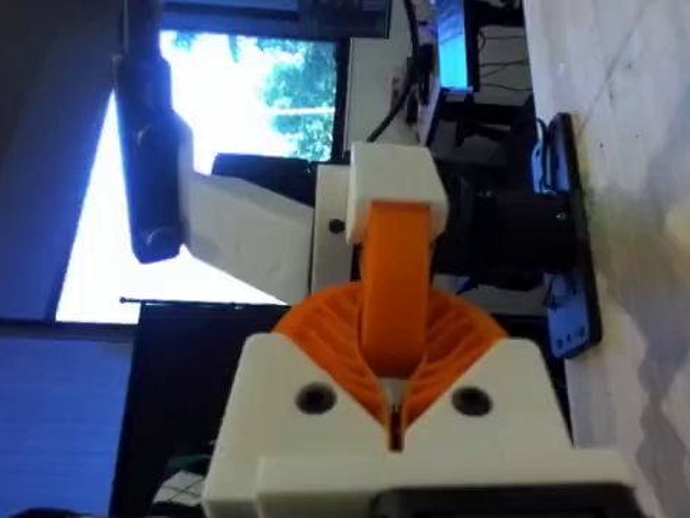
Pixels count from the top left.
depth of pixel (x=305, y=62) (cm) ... 302
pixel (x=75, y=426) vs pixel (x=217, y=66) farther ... pixel (x=217, y=66)
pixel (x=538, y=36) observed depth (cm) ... 52
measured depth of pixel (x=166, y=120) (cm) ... 29
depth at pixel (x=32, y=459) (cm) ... 214
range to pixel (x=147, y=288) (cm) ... 251
